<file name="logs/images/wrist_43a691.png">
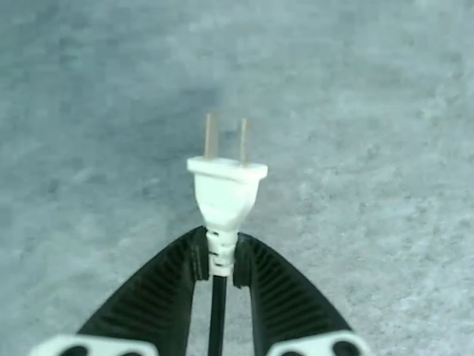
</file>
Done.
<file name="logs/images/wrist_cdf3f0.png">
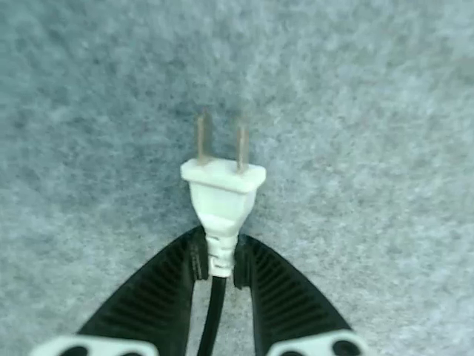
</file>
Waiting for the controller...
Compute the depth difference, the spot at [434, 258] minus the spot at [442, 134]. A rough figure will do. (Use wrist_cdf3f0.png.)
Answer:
The spot at [434, 258] sits 0.02 m further back.
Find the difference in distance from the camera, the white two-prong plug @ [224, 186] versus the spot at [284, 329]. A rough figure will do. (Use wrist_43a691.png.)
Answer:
Just about 0.02 m.
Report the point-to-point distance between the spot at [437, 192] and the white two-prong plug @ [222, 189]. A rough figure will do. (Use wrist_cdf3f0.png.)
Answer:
approx 0.07 m
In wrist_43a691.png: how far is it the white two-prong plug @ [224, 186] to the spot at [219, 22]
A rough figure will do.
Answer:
Around 0.05 m, point to point.
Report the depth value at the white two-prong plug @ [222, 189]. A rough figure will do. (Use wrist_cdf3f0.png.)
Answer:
Its depth is about 0.10 m.
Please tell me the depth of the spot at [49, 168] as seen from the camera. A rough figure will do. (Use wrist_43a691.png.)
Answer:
About 0.13 m.
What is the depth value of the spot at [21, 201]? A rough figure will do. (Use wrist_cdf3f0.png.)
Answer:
I'd say 0.11 m.
